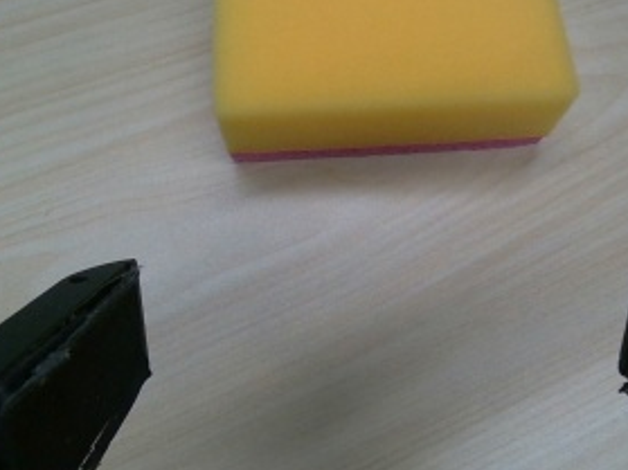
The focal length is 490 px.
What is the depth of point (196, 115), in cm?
17.4
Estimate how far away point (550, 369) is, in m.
0.151
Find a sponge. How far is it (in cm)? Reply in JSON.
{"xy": [390, 59], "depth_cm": 14.5}
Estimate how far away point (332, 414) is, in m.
0.146
